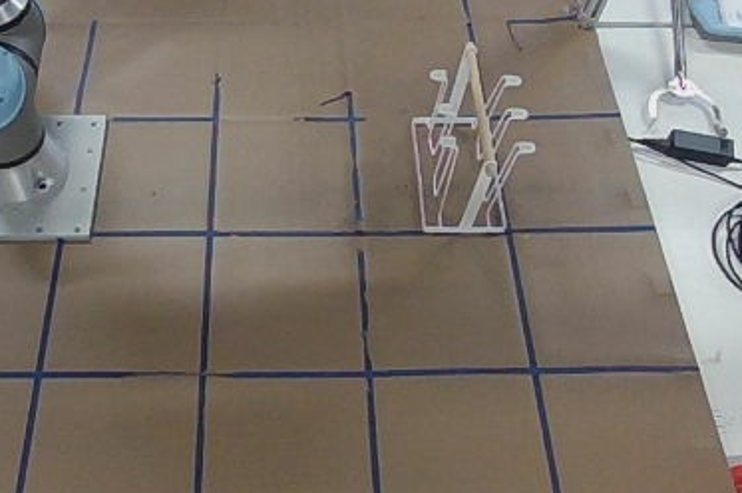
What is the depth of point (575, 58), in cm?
135.8
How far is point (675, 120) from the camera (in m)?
1.385
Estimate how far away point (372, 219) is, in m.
1.190
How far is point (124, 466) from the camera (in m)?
1.000
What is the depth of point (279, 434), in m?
1.021
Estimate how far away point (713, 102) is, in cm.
139.7
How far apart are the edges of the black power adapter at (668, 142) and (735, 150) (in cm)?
11.5
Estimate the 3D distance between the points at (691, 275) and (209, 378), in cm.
81.5
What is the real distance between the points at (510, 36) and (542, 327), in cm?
61.0
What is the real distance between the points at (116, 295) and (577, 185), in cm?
77.3
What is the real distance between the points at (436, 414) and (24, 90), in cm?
74.4
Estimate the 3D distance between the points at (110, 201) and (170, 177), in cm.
10.7
